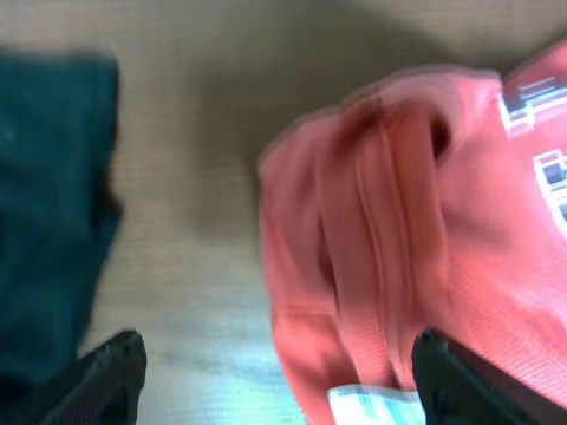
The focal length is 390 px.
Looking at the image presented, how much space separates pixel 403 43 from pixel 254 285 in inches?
5.44

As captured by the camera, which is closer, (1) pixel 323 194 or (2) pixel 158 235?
(1) pixel 323 194

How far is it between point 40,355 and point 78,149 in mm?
98

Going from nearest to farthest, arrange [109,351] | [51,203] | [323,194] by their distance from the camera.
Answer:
[109,351], [323,194], [51,203]

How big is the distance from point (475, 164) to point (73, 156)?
180mm

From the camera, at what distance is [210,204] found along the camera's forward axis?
0.614 ft

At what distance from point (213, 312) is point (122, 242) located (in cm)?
5.6

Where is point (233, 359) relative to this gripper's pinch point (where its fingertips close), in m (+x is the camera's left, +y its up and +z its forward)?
(0.023, -0.038, 0.091)

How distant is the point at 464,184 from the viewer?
0.165m

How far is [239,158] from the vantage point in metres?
0.187

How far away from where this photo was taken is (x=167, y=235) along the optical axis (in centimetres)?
18.8

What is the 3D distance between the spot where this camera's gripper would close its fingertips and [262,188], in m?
0.096

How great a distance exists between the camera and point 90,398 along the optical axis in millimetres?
71

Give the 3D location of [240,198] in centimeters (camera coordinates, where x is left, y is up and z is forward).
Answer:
(2.1, 0.7, 18.7)

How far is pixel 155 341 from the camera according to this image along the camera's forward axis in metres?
0.187

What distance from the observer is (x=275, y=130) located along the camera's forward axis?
187 mm

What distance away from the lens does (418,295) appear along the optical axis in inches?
5.44

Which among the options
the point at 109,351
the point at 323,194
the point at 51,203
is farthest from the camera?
the point at 51,203

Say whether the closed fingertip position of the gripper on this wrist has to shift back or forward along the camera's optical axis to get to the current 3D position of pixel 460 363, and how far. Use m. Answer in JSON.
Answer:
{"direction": "back", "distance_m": 0.020}

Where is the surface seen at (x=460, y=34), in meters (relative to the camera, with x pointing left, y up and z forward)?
(-0.086, 0.086, 0.186)

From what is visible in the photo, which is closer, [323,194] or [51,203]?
[323,194]

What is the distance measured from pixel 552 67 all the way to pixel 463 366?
170mm

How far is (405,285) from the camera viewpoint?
139 mm

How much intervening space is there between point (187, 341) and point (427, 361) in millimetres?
129

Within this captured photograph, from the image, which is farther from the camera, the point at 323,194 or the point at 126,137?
the point at 126,137

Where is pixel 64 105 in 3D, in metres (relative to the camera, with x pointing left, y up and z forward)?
(0.103, 0.050, 0.179)

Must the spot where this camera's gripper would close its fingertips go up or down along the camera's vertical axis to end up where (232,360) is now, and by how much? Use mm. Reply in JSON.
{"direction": "down", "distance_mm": 38}
